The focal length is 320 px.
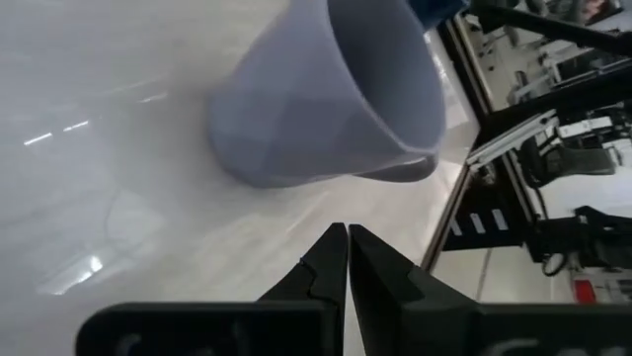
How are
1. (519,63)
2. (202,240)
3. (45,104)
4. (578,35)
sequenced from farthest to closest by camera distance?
(519,63) > (578,35) > (202,240) > (45,104)

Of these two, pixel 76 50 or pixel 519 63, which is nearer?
pixel 76 50

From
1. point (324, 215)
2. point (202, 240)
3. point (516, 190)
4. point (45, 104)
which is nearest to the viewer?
point (45, 104)

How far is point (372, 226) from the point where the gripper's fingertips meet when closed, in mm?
182

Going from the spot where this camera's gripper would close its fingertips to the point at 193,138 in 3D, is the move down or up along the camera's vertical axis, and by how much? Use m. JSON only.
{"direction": "up", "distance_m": 0.042}

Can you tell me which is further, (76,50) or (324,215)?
(324,215)

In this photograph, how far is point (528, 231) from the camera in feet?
1.91

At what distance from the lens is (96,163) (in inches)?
5.55

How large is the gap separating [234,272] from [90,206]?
0.08m

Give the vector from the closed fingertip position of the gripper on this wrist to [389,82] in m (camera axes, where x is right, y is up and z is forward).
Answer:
(0.025, 0.068, 0.049)

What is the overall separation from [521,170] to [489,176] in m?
0.08

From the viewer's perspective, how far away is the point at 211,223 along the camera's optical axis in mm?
175

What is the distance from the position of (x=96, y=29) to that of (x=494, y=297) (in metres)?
2.76

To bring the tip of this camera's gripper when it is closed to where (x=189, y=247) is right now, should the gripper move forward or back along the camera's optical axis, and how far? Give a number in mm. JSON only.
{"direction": "forward", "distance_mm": 54}

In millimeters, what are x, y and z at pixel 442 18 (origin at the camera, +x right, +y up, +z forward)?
(130, 170, 333)

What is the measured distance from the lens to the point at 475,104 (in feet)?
1.73

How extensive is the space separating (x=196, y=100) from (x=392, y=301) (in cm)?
16.3

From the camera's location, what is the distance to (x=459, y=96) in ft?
1.64

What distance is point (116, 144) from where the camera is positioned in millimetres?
148

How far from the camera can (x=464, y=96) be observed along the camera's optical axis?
0.52m

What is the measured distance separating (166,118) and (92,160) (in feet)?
0.14

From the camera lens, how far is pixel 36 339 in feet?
0.39

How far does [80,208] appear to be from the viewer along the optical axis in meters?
0.13

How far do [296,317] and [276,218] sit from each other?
7.01 inches

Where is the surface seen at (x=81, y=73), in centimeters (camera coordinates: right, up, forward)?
(-10.7, 4.8, 14.3)

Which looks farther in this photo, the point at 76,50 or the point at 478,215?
the point at 478,215

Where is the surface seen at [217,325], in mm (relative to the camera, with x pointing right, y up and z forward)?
(-11, -16, 35)
